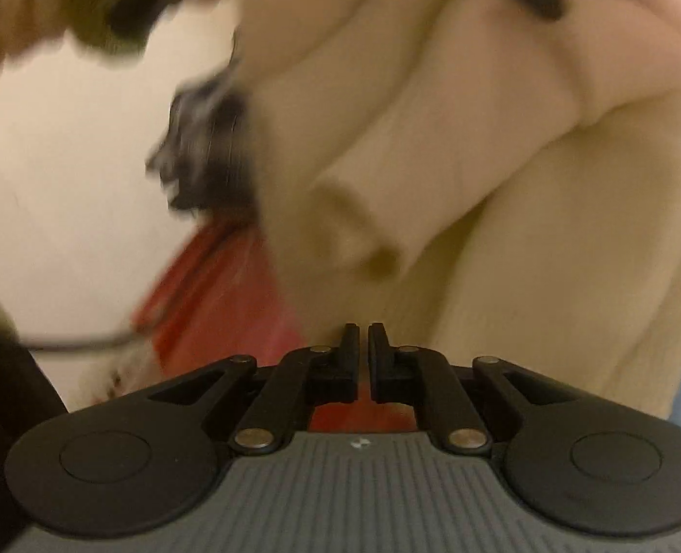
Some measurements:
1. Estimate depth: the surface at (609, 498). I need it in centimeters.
About 3.9 cm from the camera.
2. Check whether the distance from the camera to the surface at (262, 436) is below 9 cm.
Yes
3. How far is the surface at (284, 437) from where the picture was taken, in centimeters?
6.5 cm from the camera.
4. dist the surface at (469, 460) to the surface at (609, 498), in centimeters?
Looks like 2.7 cm.
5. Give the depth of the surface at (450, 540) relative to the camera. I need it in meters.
Its depth is about 0.040 m.
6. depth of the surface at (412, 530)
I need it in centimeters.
Roughly 4.3 cm from the viewpoint.
